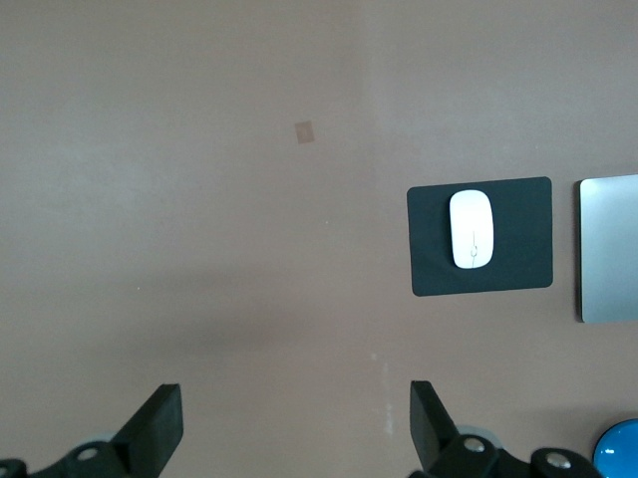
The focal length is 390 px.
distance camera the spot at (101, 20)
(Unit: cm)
54.0 centimeters
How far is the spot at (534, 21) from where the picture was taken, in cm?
51.9 centimeters
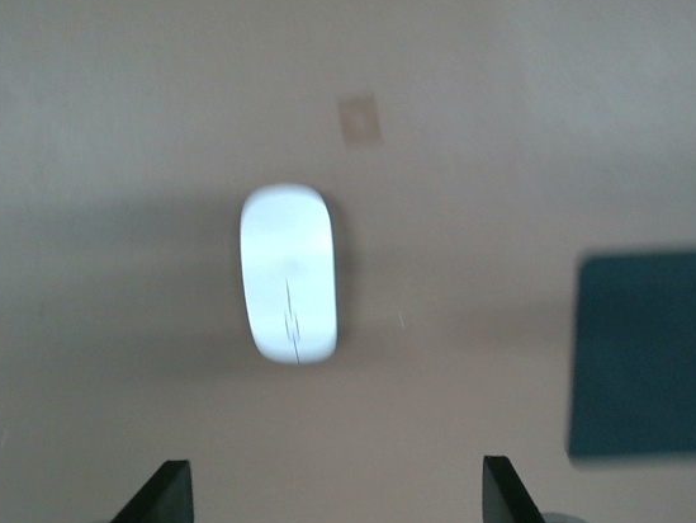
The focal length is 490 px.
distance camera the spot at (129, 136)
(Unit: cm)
32.0 centimeters
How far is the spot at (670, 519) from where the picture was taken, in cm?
37.1 centimeters
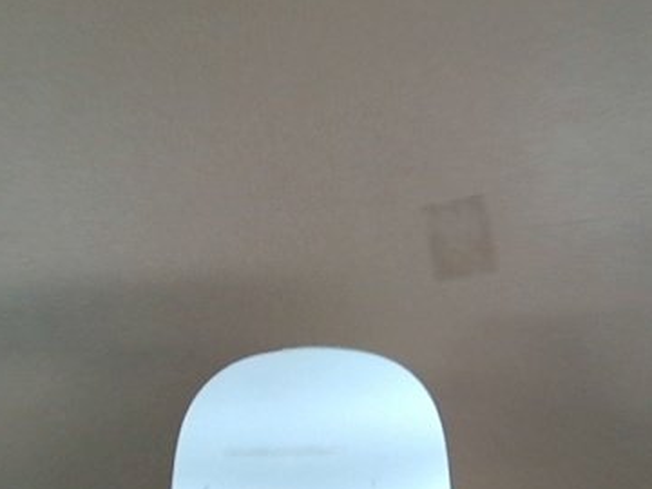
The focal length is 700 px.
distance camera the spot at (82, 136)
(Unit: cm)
27.5 centimeters
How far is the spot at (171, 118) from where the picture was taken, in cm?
27.2 centimeters
